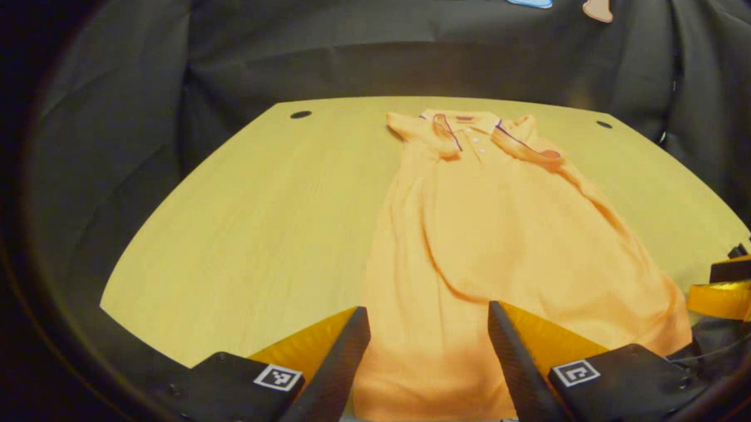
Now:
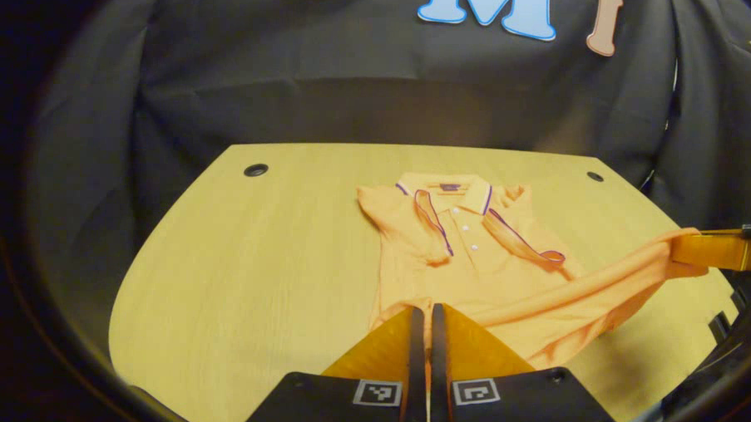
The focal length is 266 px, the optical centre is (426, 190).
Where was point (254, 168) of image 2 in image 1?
[300, 113]
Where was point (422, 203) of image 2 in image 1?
[439, 121]
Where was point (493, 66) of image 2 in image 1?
[500, 29]
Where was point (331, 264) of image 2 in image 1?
[361, 160]
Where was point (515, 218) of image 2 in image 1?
[519, 135]
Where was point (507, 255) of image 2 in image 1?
[511, 158]
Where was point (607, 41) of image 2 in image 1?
[603, 9]
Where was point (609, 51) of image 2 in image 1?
[607, 17]
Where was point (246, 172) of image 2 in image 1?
[292, 116]
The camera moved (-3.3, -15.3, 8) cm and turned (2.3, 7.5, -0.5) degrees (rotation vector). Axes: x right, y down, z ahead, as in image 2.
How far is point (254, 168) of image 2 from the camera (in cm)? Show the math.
In image 1: (300, 113)
Lens distortion: too large to triangulate
Depth ≈ 51.8 cm
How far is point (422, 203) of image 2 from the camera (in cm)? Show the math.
In image 1: (439, 121)
Lens distortion: too large to triangulate
Depth ≈ 44.2 cm
